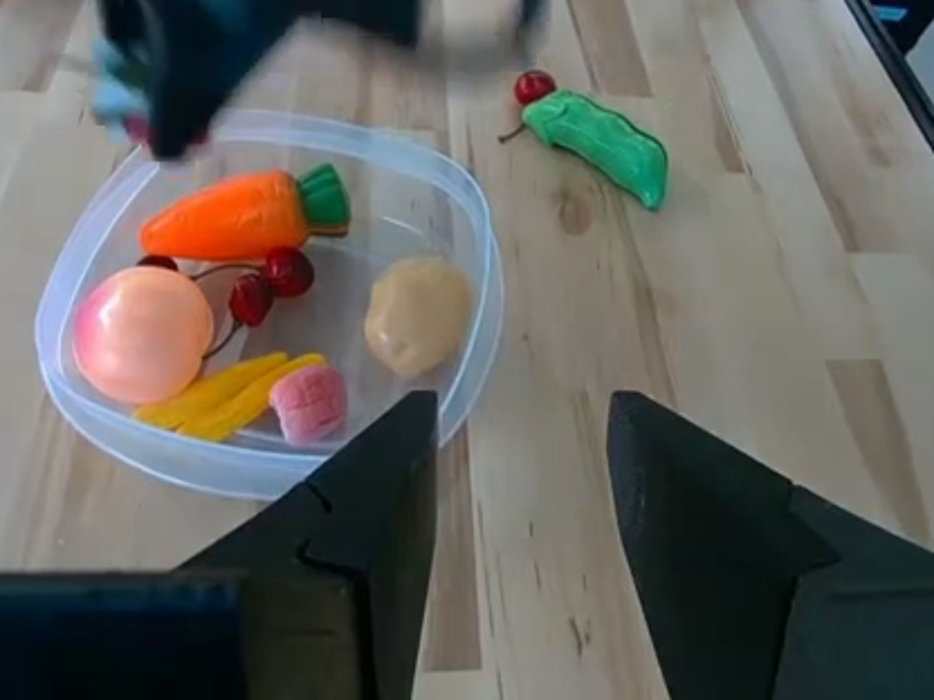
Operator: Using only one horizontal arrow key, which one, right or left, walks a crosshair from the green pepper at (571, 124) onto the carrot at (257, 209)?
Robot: left
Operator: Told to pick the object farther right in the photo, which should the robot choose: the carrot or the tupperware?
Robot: the tupperware
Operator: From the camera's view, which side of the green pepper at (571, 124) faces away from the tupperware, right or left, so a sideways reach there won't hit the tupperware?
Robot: right
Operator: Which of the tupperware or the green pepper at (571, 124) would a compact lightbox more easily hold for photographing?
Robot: the green pepper
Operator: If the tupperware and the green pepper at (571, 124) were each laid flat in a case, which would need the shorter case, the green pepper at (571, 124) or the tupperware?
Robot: the green pepper
